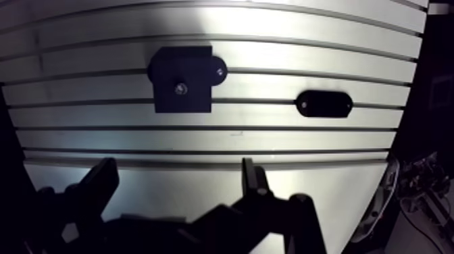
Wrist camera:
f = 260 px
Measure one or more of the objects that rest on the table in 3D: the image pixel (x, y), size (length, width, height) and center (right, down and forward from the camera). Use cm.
dark blue block: [182, 79]; [11.5, 7.7, 7.5]; [-5.7, -7.0, 34.4] cm

